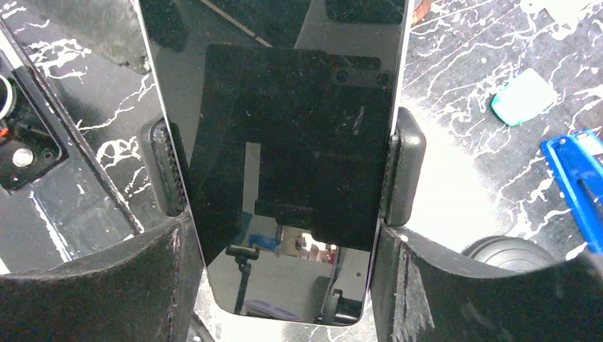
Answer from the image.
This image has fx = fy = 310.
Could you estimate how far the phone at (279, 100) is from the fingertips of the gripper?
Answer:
7.3 centimetres
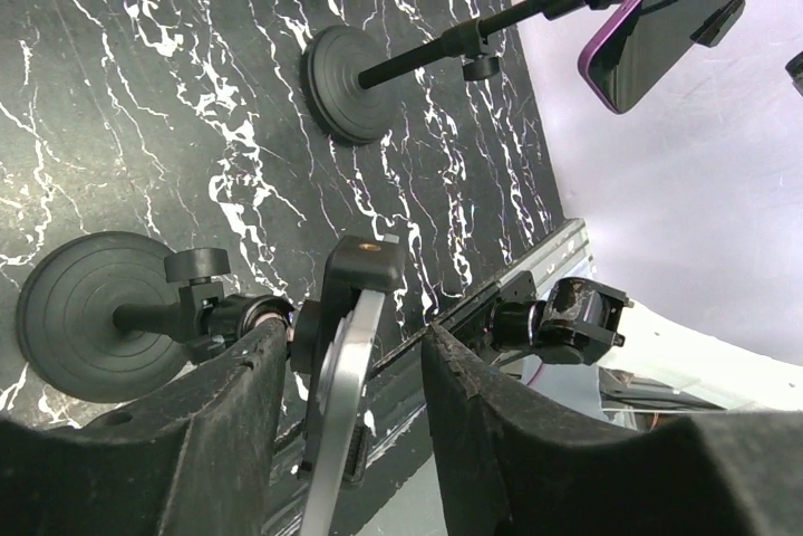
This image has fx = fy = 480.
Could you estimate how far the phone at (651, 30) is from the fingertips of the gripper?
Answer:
25.1 centimetres
